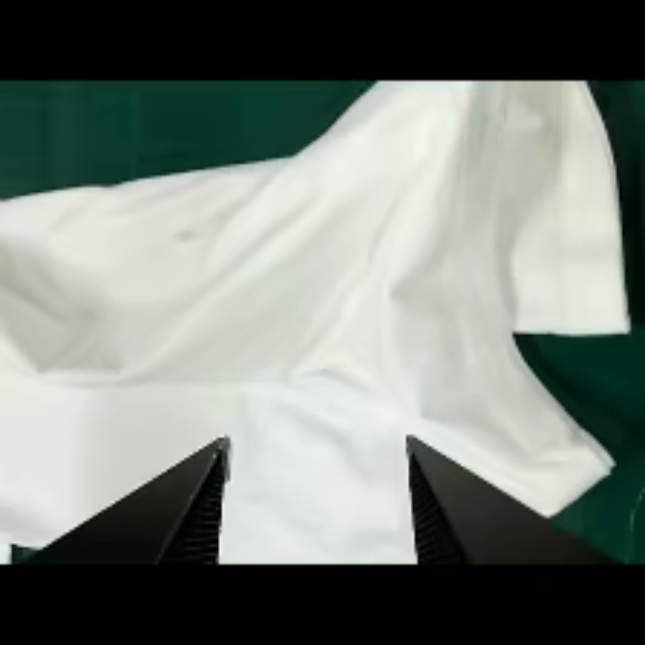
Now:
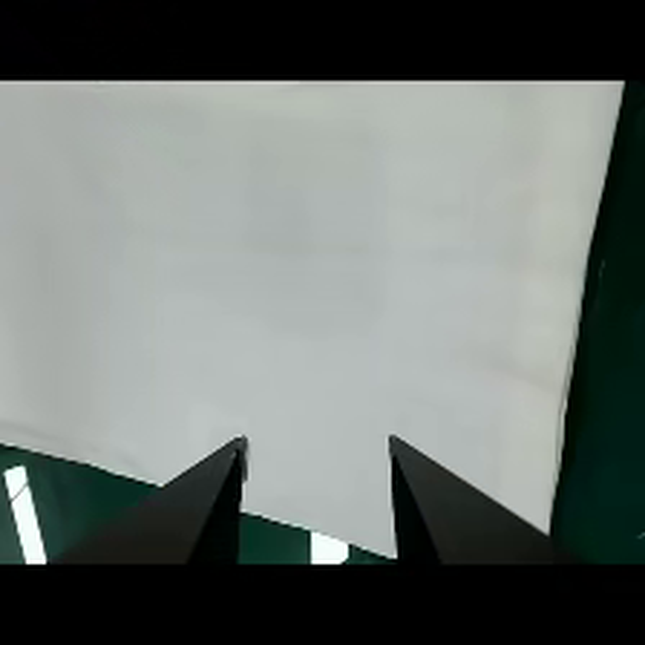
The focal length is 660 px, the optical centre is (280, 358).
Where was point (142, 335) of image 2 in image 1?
[237, 549]
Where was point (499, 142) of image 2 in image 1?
[561, 427]
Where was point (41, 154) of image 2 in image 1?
[180, 390]
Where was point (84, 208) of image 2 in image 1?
[207, 436]
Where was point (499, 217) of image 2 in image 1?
[562, 486]
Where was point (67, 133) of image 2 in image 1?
[206, 378]
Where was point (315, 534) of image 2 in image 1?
out of view
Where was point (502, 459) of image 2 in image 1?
out of view
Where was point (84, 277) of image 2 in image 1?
hidden
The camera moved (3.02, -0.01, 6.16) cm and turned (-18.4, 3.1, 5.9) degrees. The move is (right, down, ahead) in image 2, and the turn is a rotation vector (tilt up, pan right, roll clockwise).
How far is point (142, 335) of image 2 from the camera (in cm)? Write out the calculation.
Same point in image 1: (237, 549)
Lens distortion: small
With the camera's turn undone = (237, 549) rotated by (18.4, -3.1, -5.9) degrees = (212, 338)
Disparity in x = 212 − 142 = 70 px
Pixels from centre = 212 − 280 = -68 px
Depth = (focal length × move right − pixels from centre × move ahead) / disparity = (660 × 3.02 − (-68) × 6.16) / 70 = (1993.2 − (-418.88)) / 70 = 2412.08 / 70 = 34.5 cm
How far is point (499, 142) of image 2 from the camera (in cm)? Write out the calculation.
Same point in image 1: (561, 427)
Lens distortion: small
With the camera's turn undone = (561, 427) rotated by (18.4, -3.1, -5.9) degrees = (521, 186)
Disparity in y = 186 − 142 = 44 px
Pixels from centre = 186 − 358 = -172 px
Depth = (focal length × move down − pixels from centre × move ahead) / disparity = (660 × (-0.01) − (-172) × 6.16) / 44 = (-6.6 − (-1059.52)) / 44 = 1052.92 / 44 = 23.9 cm
